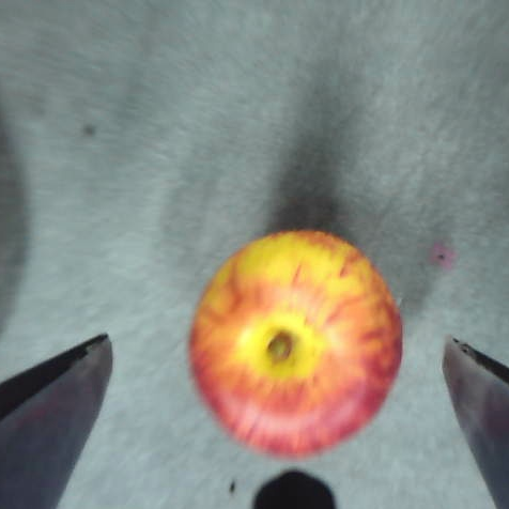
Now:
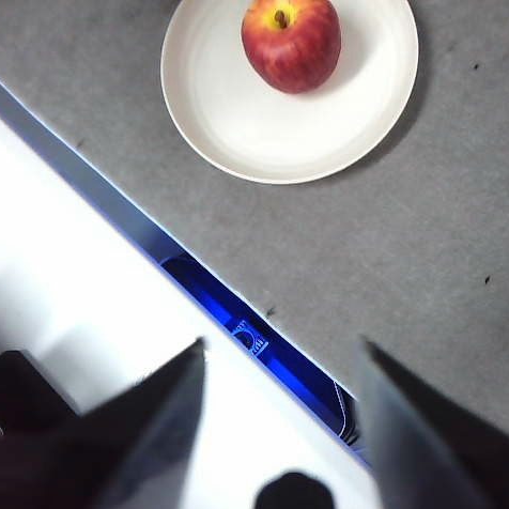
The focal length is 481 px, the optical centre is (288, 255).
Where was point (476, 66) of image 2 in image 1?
[90, 130]
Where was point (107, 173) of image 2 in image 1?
out of view
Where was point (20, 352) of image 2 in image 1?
out of view
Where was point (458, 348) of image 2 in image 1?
out of view
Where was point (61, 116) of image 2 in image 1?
out of view
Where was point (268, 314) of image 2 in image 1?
out of view
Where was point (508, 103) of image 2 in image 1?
[162, 179]
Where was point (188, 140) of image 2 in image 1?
out of view
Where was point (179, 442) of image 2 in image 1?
on the gripper
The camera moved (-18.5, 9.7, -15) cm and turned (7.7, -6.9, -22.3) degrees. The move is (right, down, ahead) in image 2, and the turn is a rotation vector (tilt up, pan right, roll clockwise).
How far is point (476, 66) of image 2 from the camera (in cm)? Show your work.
In image 1: (90, 130)
Lens distortion: small
Without the rotation = (90, 130) rotated by (-7.7, 6.9, 22.3) degrees = (204, 149)
Parallax in x = 204 - 476 = -272 px
Pixels from centre = 204 - 288 = -84 px
Depth = (focal length * move right - pixels from centre * move ahead) / parallax = (481 * (-18.5) - (-84) * (-15)) / (-272) = (-8898.5 - 1260) / (-272) = -10158.5 / (-272) = 37.3 cm
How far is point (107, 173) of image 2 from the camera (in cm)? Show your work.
In image 1: out of view, so can't triangulate
Depth: about 40.6 cm
